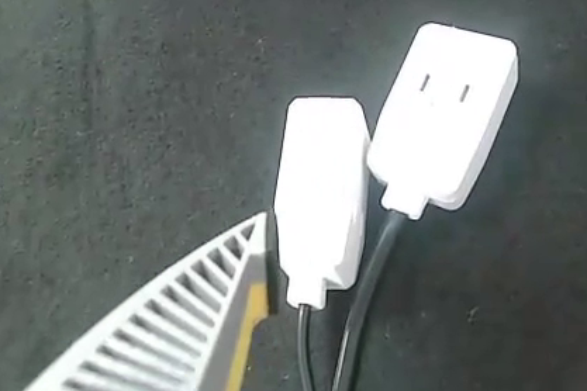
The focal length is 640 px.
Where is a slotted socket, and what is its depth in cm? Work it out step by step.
Position in the image: (446, 111)
Opposite edges: (402, 213), (475, 33)
Apparent span = sqrt((475 - 402)^2 + (213 - 33)^2) = 194 px
Real span: about 5.8 cm
Distance = focal length * real span / apparent span = 640 * 5.8 / 194 = 19.1 cm
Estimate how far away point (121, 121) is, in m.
0.243
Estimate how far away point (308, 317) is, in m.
0.182
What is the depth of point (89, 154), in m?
0.240
